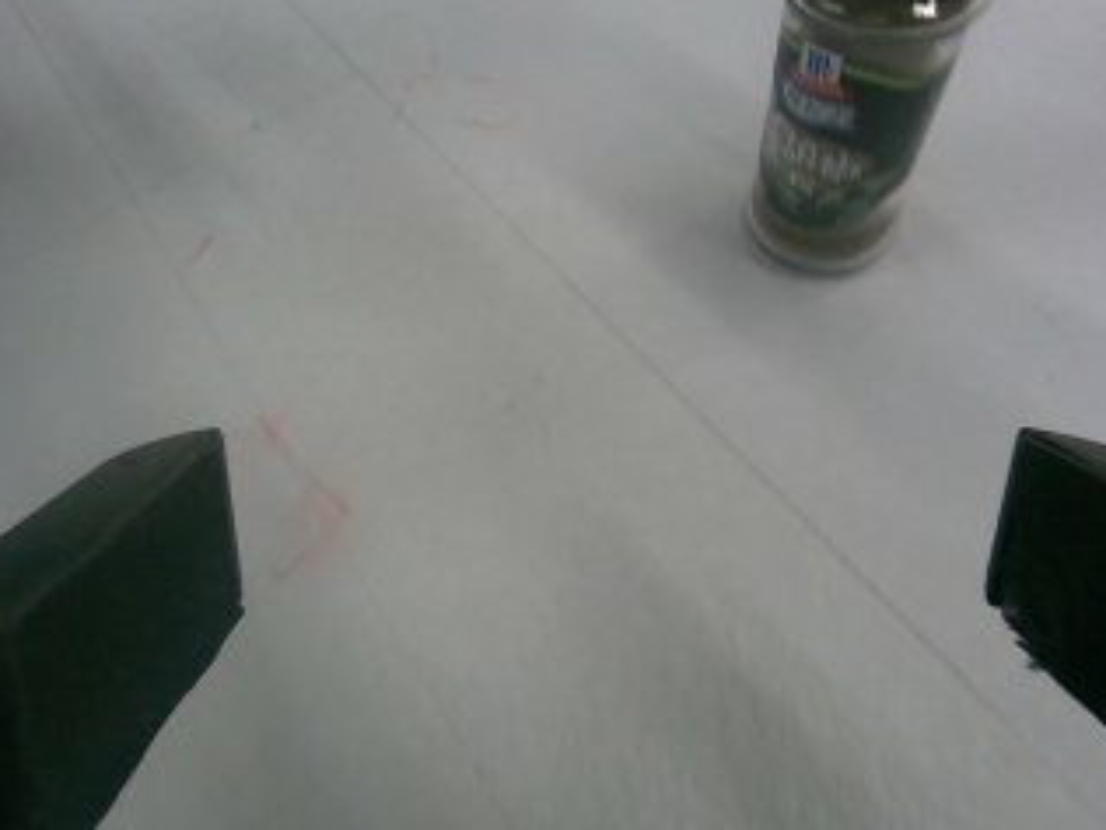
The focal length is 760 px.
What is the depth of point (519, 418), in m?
0.201
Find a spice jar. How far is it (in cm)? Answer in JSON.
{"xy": [869, 40], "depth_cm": 14.8}
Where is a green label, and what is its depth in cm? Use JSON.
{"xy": [848, 113], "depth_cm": 16.3}
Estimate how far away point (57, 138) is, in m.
0.282
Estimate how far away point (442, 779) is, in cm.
16.1
